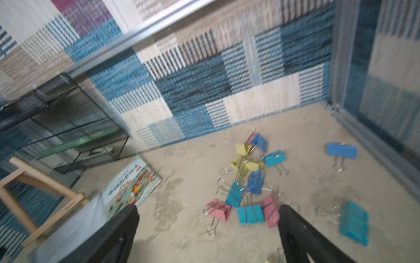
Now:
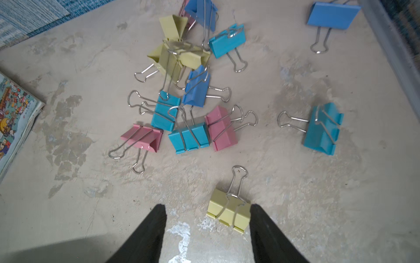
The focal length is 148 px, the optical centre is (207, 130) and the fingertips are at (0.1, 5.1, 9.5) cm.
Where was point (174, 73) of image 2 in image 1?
[241, 172]
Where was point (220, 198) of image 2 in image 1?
out of view
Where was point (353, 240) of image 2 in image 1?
out of view
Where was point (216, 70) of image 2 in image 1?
[268, 173]
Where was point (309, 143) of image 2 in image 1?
[345, 233]
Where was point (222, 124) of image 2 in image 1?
[273, 206]
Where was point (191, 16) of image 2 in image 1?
[253, 144]
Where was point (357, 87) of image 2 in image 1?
[376, 196]
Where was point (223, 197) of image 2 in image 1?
out of view
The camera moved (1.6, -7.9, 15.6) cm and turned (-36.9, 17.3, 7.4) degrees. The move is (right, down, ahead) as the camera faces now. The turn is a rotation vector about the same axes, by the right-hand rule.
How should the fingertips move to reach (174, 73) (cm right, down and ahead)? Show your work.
Match in image 1: (241, 172)
Lens distortion: small
Without the rotation = (241, 172) rotated by (36.9, -17.3, -7.4) degrees = (193, 71)
Parallax in x = 193 − 174 = 19 px
Pixels from centre = 193 − 207 = -14 px
Depth = (focal length × move right − pixels from centre × move ahead) ÷ parallax = (148 × 1.6 − (-14) × 15.6) ÷ 19 = (236.8 − (-218.4)) ÷ 19 = 455.2 ÷ 19 = 24.0 cm
Right of the camera ≈ -5.4 cm
Down from the camera ≈ -8.5 cm
From the fingertips = (right, down, depth) − fingertips = (-5.4, -8.5, 24.0) − (0.1, 5.1, 9.5) = (-5.5, -13.6, 14.5) cm
Between the fingers? no
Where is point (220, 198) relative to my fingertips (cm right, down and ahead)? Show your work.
Match in image 1: out of view, so can't triangulate
Depth ≈ 18.5 cm
Right of the camera ≈ 1.7 cm
Down from the camera ≈ 8.0 cm
From the fingertips = (right, down, depth) − fingertips = (1.7, 8.0, 18.5) − (0.1, 5.1, 9.5) = (1.6, 2.9, 9.0) cm
Between the fingers? no
